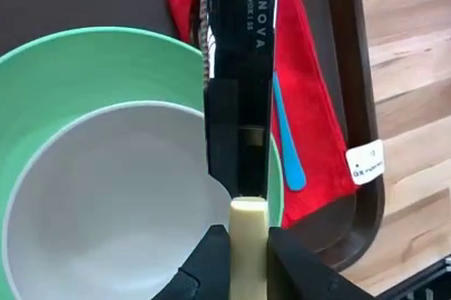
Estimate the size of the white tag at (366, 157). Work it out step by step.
Real span ≈ 3.6 cm
Endpoints: (362, 146), (374, 179)
Apparent span = √((374 − 362)² + (179 − 146)²) = 35 px
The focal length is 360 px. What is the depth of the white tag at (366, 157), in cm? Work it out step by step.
Depth = focal length × real span / apparent span = 360 × 3.6 / 35 = 37.0 cm
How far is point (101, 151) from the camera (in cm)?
26.3
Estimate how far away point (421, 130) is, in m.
0.41
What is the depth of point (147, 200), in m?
0.29
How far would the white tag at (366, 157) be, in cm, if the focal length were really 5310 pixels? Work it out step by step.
Depth = focal length × real span / apparent span = 5310 × 3.6 / 35 = 546.2 cm
